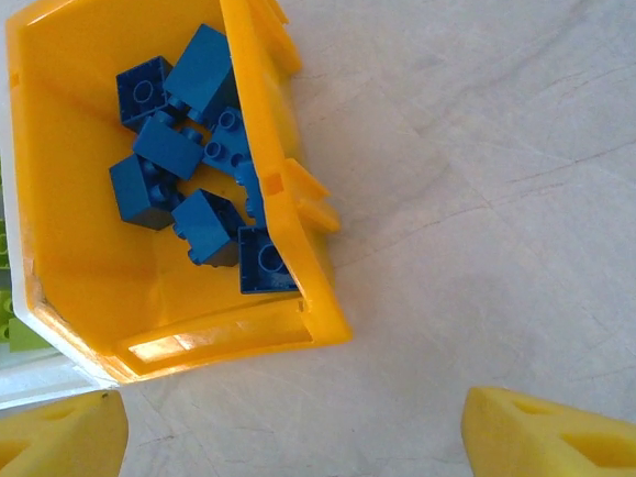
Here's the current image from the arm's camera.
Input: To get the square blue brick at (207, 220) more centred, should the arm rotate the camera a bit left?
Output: yes
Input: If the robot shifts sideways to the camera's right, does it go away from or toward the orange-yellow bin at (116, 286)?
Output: away from
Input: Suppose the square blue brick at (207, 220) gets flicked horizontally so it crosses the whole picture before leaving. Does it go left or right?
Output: right
